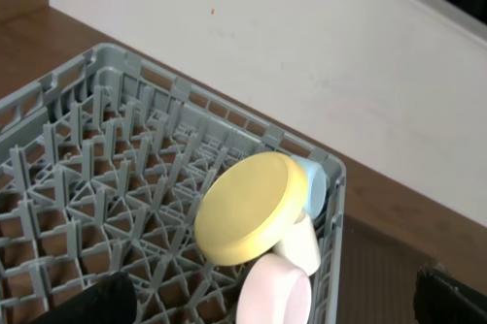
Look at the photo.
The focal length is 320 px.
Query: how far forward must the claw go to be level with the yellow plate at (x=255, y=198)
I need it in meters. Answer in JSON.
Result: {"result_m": 0.286}
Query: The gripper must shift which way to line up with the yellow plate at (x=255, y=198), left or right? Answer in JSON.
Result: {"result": "left"}
